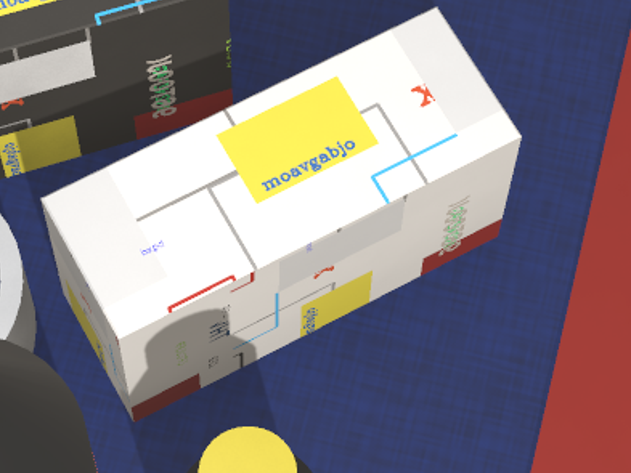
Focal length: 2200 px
The range from the camera to the box at (15, 28) is 77 centimeters.
From the lens, the surface at (344, 408) is about 83 centimeters away.
As the crow flies, the box at (15, 28) to the surface at (423, 145) is 15 centimeters.
Comparing how far the surface at (622, 217) and the surface at (137, 340) are from the camera, the farther is the surface at (622, 217).
By my estimate, the surface at (439, 249) is 83 centimeters from the camera.
The surface at (574, 145) sits 87 centimeters from the camera.
The segment joining the surface at (151, 380) and the surface at (137, 340) has a length of 5 centimeters.
The image puts the surface at (423, 145) at a depth of 77 centimeters.
